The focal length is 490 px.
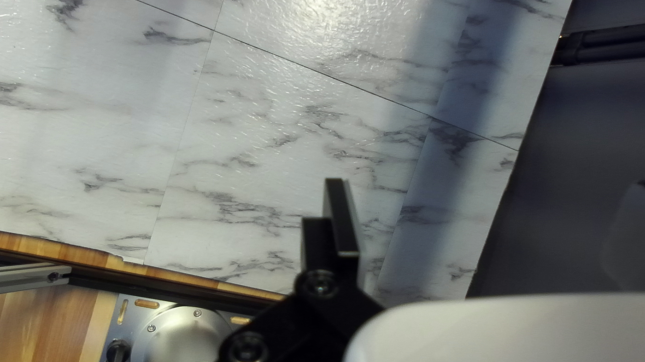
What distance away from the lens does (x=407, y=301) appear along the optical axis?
0.695 meters

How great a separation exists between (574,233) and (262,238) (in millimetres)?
407

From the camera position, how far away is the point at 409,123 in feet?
2.132

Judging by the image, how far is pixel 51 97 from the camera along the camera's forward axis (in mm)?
478

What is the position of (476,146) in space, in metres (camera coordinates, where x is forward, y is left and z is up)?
(0.697, -0.212, 0.048)

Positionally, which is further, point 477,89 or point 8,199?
point 477,89

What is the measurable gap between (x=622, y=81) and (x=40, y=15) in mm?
680

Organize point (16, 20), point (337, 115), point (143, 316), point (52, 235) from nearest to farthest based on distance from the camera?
point (16, 20)
point (52, 235)
point (143, 316)
point (337, 115)

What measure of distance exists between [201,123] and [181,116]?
24mm

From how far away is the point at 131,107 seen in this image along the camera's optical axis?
20.10 inches

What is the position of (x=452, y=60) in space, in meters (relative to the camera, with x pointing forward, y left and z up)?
(0.660, -0.169, 0.159)

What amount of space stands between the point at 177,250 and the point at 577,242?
0.508m

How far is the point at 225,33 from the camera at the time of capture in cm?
53.8

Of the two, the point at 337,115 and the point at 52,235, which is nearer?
the point at 52,235

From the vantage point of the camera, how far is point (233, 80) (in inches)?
21.64

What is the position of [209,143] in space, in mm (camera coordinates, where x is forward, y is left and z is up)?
(550, 130, 43)

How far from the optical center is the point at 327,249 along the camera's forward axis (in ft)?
0.401

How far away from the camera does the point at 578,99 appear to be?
0.692 metres

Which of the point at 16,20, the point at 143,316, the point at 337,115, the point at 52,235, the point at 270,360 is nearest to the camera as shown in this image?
the point at 270,360

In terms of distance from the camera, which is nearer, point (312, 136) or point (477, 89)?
point (312, 136)

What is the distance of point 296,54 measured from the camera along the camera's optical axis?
575 mm

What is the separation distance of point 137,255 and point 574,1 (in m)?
0.688

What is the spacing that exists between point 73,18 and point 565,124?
0.632 meters
